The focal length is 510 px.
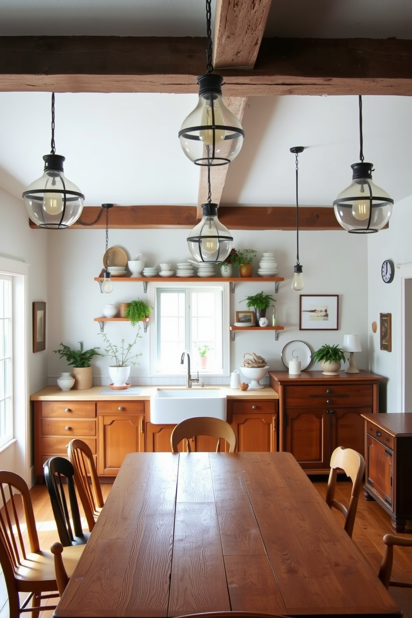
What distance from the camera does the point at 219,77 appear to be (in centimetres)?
138

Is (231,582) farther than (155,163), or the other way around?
(155,163)

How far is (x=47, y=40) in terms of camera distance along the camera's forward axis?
1886 mm

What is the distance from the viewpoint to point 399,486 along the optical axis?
3.64 metres

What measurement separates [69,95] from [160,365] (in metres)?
3.21

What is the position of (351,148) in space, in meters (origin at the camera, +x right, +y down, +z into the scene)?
(0.91, -1.00, 3.15)

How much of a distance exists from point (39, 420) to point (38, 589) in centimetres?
263

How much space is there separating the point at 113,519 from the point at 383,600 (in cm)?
108

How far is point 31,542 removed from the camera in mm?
2312

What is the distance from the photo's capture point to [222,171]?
3047mm

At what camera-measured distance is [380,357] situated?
4.86m

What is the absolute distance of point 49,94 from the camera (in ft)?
7.79

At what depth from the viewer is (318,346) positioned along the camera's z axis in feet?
16.9

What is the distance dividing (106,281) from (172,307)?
844 mm

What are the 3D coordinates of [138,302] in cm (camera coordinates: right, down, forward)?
(-67, -6, 498)

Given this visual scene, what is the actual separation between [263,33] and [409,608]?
8.76 ft

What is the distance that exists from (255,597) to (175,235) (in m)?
3.99

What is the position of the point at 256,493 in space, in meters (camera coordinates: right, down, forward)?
(0.24, 0.87, 2.37)

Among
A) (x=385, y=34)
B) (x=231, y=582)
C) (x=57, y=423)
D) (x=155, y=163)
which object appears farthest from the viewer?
(x=57, y=423)

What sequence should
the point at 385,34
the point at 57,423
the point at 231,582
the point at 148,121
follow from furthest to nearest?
the point at 57,423
the point at 148,121
the point at 385,34
the point at 231,582

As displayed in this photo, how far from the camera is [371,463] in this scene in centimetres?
412

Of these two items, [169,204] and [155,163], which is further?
[169,204]
